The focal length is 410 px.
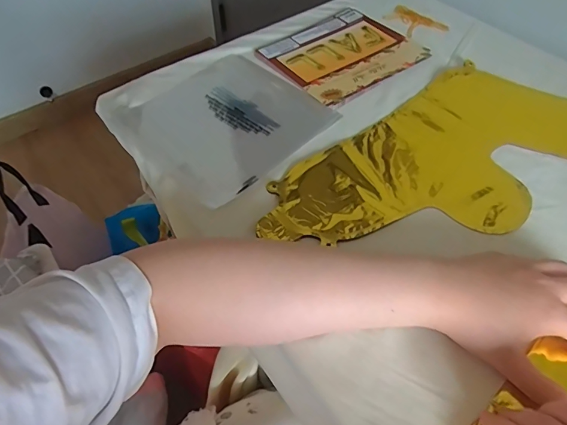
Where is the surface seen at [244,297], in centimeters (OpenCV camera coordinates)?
(-3.0, 6.4, 31.1)

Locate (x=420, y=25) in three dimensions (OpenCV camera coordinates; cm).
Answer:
(21.7, -29.7, 66.4)

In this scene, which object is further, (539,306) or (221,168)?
(221,168)

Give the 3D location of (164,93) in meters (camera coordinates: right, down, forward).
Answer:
(-0.158, -0.159, 0.545)

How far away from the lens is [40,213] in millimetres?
1087

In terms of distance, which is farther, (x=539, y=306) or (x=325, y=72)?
(x=325, y=72)

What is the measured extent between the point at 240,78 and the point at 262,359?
377 millimetres

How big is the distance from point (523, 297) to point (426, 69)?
14.65 inches

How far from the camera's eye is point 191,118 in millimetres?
511

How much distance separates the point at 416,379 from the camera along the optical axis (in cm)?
32.6

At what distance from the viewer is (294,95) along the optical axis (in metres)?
0.544

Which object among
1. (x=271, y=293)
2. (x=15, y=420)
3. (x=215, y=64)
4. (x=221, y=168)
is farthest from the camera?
(x=215, y=64)

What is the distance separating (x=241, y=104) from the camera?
53.7 centimetres

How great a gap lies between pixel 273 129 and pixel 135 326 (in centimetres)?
30.0

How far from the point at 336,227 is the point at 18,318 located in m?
0.280

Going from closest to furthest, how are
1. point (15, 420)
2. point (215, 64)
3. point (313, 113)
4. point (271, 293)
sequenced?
point (15, 420)
point (271, 293)
point (313, 113)
point (215, 64)

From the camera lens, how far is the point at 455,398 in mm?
317

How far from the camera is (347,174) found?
1.483 ft

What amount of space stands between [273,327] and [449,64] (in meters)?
0.473

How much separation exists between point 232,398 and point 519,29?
2.804ft

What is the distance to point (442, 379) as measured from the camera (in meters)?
0.325

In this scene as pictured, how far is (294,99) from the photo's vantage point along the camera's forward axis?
0.538 meters

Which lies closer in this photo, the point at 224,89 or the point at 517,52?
the point at 224,89
